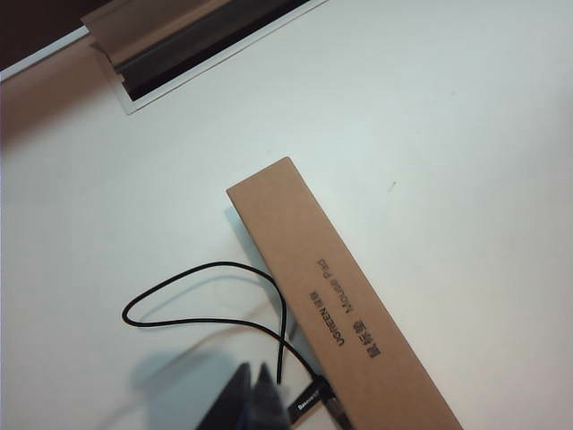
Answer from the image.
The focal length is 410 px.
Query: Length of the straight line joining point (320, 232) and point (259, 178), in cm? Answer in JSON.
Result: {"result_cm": 7.7}
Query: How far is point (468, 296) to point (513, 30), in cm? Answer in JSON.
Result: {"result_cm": 32.1}
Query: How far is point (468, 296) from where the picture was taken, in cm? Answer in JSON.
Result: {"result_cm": 37.5}
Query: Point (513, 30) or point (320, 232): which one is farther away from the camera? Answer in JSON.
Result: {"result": "point (513, 30)"}
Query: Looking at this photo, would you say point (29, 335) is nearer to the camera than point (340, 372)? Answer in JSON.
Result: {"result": false}
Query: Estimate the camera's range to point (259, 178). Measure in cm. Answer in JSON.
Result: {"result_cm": 36.9}
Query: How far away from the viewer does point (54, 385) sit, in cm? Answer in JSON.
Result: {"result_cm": 39.0}
